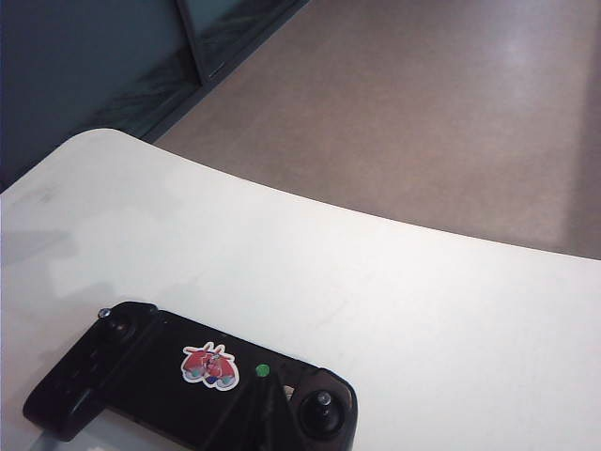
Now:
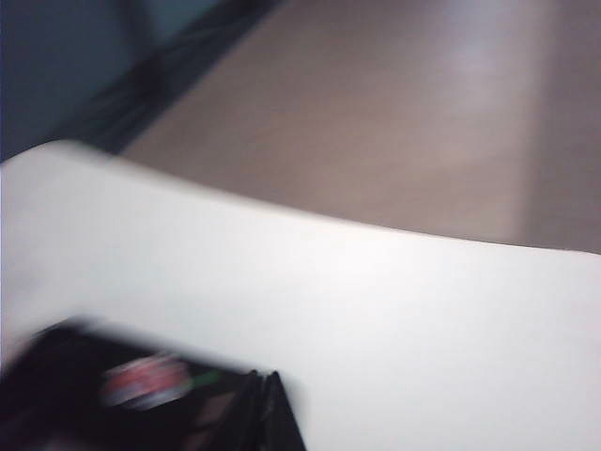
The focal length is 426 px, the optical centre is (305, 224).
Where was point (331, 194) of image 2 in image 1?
[363, 188]
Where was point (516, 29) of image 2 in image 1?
[562, 25]
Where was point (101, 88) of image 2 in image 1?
[141, 73]
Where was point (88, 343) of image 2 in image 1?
[148, 327]
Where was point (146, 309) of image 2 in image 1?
[200, 296]
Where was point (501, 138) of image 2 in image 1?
[543, 137]
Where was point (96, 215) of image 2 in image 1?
[149, 201]
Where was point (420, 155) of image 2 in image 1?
[456, 152]
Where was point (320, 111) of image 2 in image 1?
[355, 103]
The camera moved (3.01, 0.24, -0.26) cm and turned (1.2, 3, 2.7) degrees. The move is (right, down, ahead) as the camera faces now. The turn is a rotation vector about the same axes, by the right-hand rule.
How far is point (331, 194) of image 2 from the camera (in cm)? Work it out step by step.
Same point in image 1: (363, 188)
Lens distortion: small
Without the rotation = (363, 188) rotated by (-1.2, -3, -2.7) degrees = (339, 195)
Shift in x = 339 - 331 = 8 px, too small to triangulate
Depth by eye ≈ 159.9 cm
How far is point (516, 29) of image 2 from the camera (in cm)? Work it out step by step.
Same point in image 1: (562, 25)
Lens distortion: small
Without the rotation = (562, 25) rotated by (-1.2, -3, -2.7) degrees = (521, 30)
Shift in x = 521 - 516 = 5 px, too small to triangulate
Depth by eye ≈ 223.1 cm
